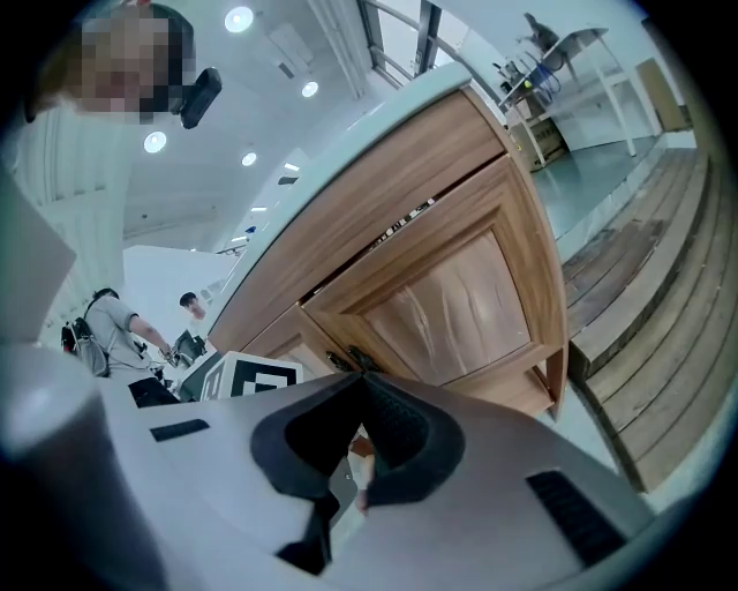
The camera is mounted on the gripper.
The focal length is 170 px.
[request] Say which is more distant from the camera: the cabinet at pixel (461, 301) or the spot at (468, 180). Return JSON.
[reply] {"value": "cabinet at pixel (461, 301)"}
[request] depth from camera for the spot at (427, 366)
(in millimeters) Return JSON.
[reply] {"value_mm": 221}
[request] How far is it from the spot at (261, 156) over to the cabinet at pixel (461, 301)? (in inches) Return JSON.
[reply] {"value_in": 292.0}
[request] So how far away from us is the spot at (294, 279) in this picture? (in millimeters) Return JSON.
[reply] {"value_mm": 196}
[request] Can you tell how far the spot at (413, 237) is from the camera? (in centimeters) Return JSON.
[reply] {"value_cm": 15.5}
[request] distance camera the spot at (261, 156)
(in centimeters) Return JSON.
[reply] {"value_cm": 457.8}
